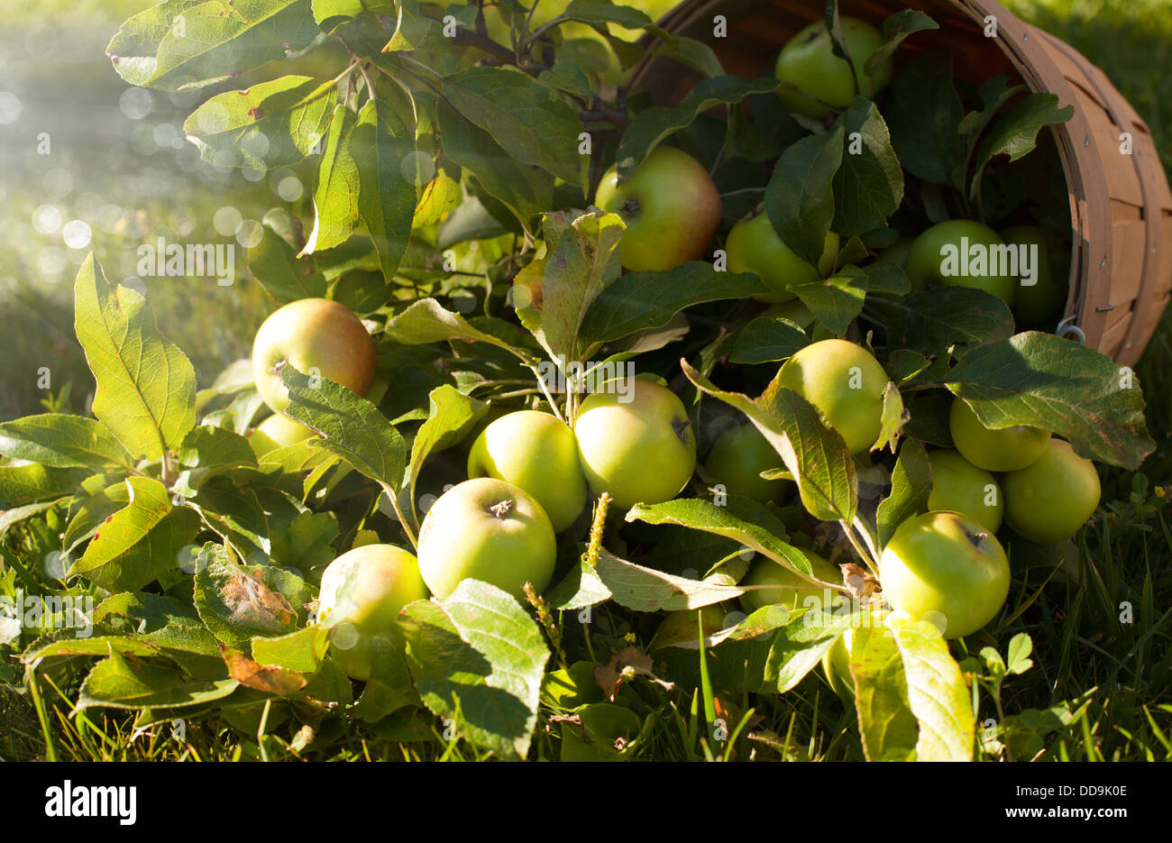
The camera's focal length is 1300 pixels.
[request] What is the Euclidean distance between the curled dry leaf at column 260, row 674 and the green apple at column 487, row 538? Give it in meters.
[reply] Around 0.123 meters.
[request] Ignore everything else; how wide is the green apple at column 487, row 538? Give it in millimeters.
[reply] Around 67 millimeters.
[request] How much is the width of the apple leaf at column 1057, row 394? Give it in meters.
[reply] Around 0.046 meters.
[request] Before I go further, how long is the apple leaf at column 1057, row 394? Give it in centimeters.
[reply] Around 10.5 centimeters.
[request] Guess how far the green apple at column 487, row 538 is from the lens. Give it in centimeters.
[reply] Around 63.4 centimeters.
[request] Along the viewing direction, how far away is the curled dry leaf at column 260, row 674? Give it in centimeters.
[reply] Around 59.9 centimeters.
